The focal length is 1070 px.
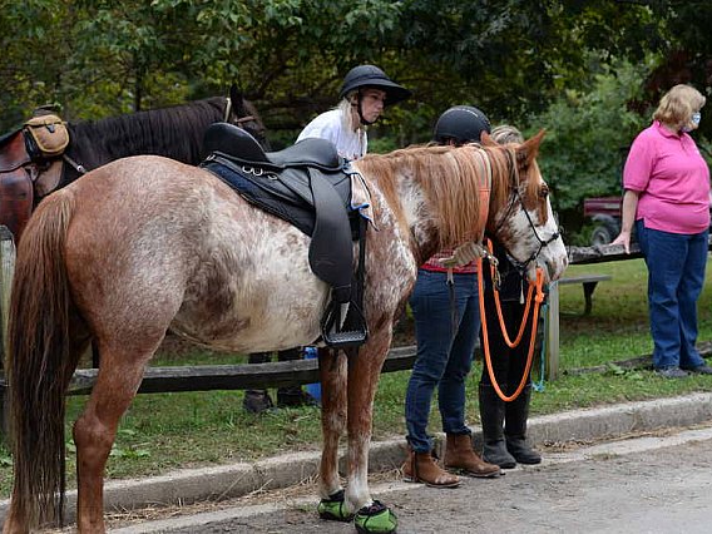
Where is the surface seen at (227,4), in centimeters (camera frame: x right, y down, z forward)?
(-96, -197, 799)

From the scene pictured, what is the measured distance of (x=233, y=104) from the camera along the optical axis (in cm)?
754

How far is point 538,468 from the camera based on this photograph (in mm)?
6123

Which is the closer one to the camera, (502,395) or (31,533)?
(31,533)

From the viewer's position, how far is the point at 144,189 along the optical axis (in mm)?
4178

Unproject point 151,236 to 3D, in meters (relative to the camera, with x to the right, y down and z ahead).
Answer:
(-0.79, -0.12, 4.12)

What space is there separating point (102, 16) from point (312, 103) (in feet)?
10.6

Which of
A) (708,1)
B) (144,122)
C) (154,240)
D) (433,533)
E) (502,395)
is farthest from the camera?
(708,1)

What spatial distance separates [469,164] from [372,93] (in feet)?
3.45

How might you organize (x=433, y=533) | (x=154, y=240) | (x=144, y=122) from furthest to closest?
(x=144, y=122), (x=433, y=533), (x=154, y=240)

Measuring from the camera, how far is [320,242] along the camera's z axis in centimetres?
449

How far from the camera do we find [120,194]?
13.6 ft

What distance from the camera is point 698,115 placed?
309 inches

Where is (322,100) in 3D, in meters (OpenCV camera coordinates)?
(-0.35, -1.77, 11.33)

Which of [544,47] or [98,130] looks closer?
[98,130]

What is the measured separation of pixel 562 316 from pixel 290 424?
623 centimetres

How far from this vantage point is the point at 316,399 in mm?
6958

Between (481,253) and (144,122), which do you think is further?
(144,122)

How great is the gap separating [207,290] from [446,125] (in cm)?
203

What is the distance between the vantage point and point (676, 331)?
7.99 metres

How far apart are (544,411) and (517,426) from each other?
0.69 m

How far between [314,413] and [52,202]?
2.99m

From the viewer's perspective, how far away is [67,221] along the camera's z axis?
4100mm
